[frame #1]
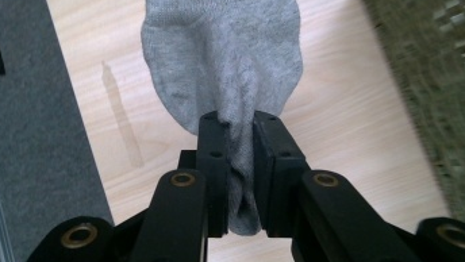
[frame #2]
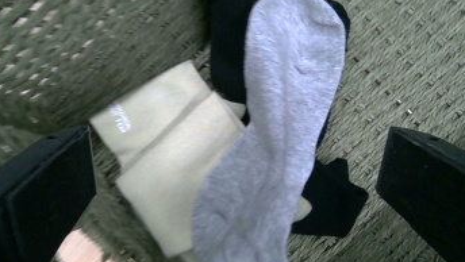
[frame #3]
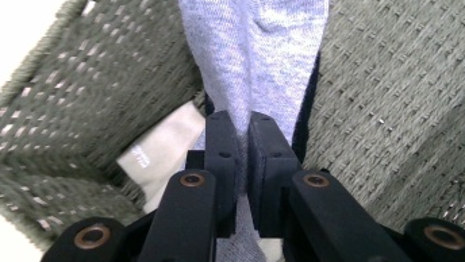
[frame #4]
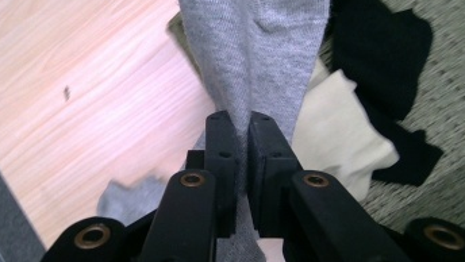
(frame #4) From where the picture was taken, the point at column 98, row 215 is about 29.0 centimetres away.
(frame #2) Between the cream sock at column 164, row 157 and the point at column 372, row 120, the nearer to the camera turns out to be the cream sock at column 164, row 157.
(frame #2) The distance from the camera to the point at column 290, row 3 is 16.4 centimetres.
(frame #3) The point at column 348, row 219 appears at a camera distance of 6.3 centimetres.
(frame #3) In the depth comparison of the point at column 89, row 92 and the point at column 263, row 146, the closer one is the point at column 263, row 146.
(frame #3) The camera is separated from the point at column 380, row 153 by 24.1 centimetres.
